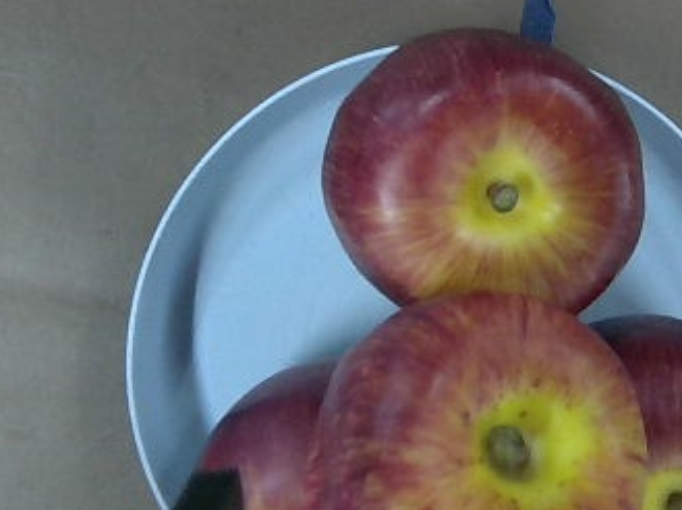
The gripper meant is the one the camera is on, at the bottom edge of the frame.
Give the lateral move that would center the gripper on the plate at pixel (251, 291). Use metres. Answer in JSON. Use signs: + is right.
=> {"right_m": -0.074}
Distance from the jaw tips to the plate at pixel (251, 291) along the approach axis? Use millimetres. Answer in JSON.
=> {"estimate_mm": 122}
